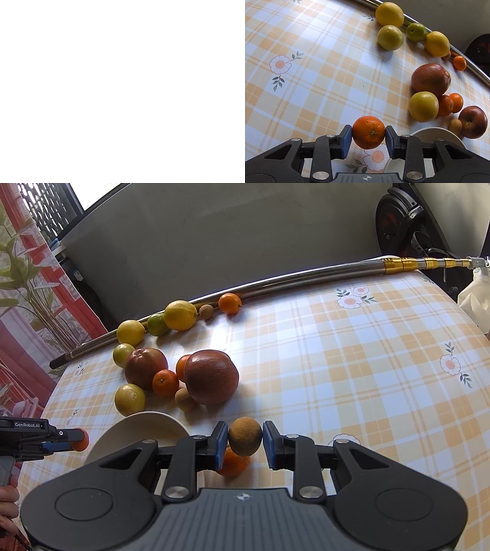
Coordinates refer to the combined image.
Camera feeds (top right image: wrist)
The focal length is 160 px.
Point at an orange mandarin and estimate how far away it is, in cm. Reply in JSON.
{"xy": [367, 128], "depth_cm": 13.9}
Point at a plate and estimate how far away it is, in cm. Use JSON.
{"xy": [432, 133], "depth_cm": 21.7}
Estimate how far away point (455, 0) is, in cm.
103.5
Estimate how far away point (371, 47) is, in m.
0.277
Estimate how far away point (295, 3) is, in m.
0.255
